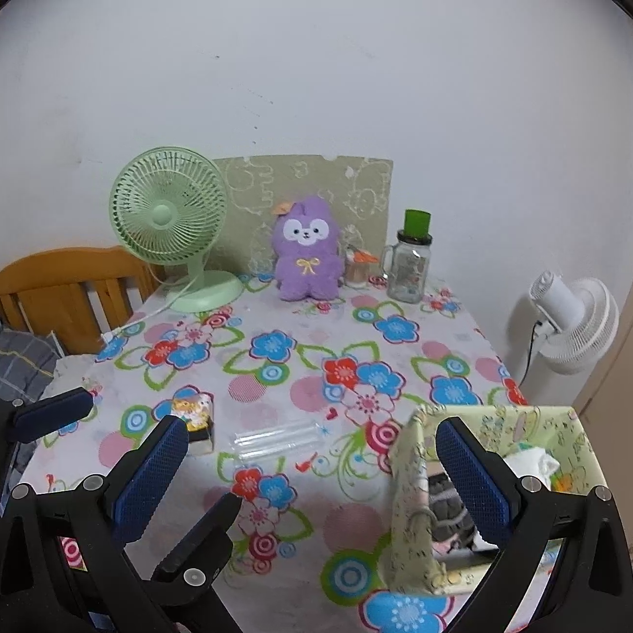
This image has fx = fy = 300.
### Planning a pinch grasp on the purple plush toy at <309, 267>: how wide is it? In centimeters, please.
Roughly 12.7 centimeters.

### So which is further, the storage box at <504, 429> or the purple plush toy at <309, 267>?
The purple plush toy.

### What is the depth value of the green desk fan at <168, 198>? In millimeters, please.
Roughly 411 millimeters.

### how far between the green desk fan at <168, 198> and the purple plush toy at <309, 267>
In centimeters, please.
Roughly 29.7 centimeters.

